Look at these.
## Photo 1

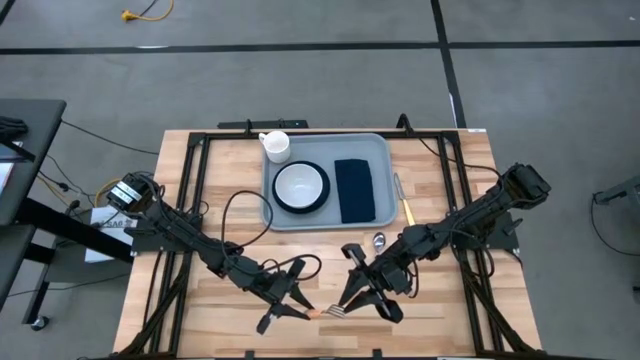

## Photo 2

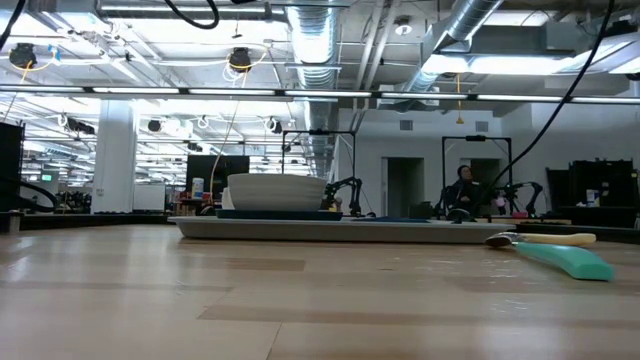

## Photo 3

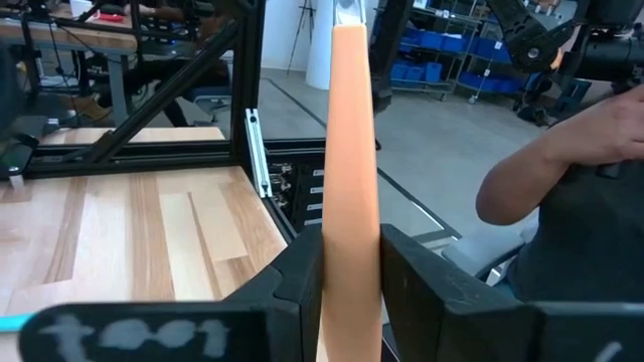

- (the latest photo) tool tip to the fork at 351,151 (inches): 1.2
